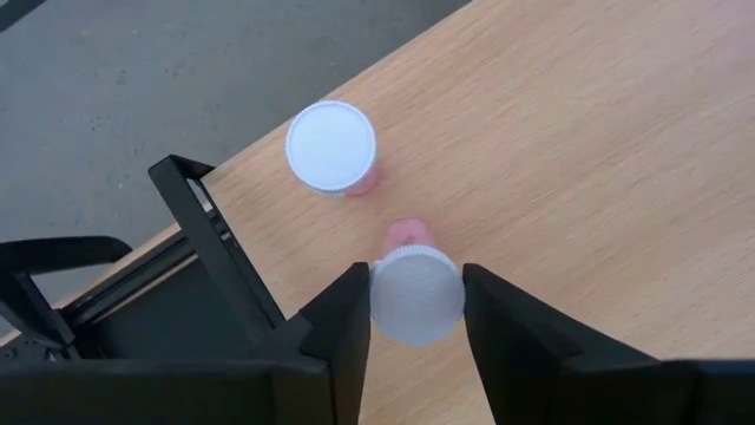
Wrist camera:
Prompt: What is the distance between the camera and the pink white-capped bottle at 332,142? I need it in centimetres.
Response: 10.8 centimetres

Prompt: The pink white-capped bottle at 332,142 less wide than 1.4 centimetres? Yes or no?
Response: No

